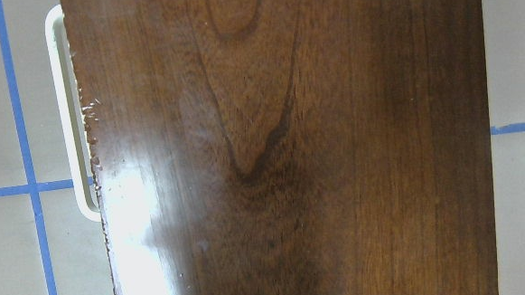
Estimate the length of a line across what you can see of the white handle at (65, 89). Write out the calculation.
True span ≈ 16.0 cm
Opposite edges: (51, 10), (89, 219)
Span in pixels = √((89 - 51)² + (219 - 10)²) = 212 px
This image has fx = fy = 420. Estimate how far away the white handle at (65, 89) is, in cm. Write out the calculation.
Depth = focal length · true span / span in pixels = 420 · 16.0 / 212 = 31.7 cm
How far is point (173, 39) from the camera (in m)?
0.262
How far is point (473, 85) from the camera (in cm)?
26.5
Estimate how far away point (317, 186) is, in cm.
27.5
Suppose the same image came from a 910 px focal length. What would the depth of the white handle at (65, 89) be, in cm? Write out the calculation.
Depth = focal length · true span / span in pixels = 910 · 16.0 / 212 = 68.7 cm
